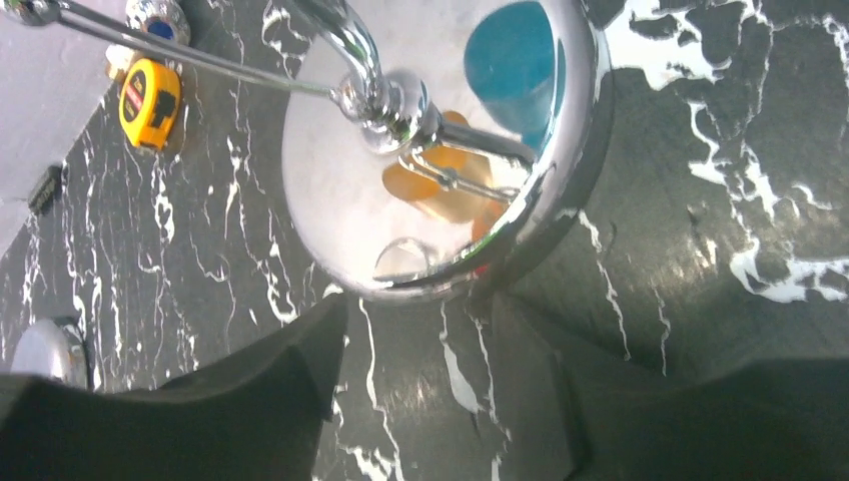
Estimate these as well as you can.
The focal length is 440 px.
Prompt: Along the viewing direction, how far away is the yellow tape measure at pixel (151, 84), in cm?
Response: about 30.4 cm

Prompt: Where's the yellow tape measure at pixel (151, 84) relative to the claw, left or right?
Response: left

